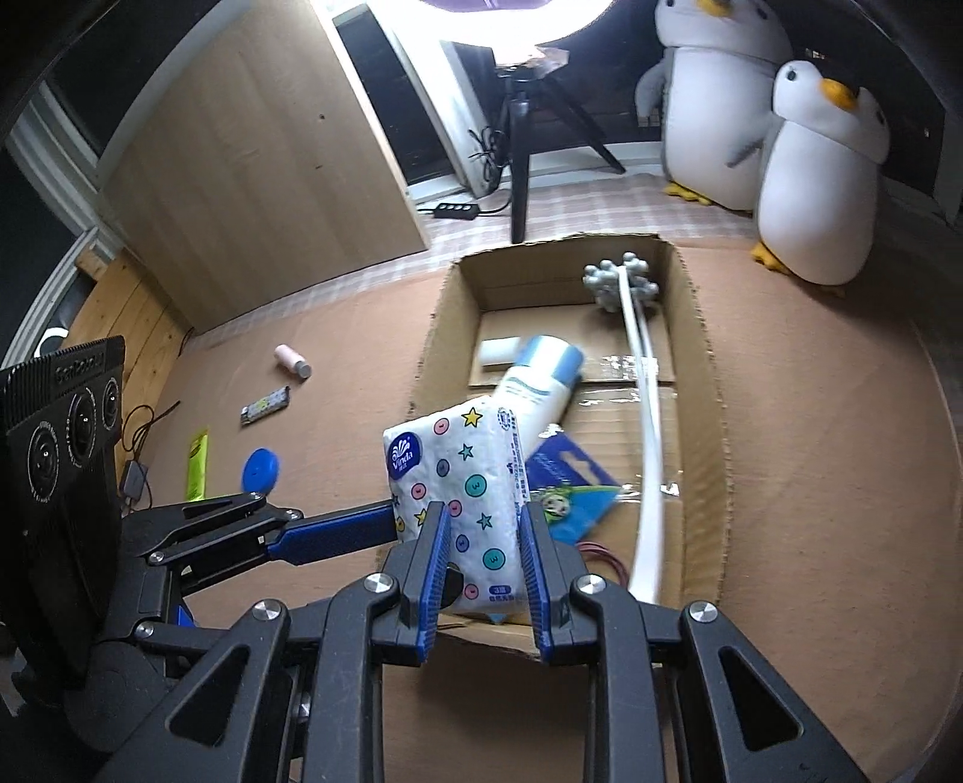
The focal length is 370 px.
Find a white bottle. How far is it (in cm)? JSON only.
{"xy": [536, 387], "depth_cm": 23.4}
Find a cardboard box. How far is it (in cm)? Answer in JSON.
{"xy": [523, 289], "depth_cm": 29.4}
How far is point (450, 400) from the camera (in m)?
0.264
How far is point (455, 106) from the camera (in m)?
0.328
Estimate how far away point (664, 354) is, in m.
0.245
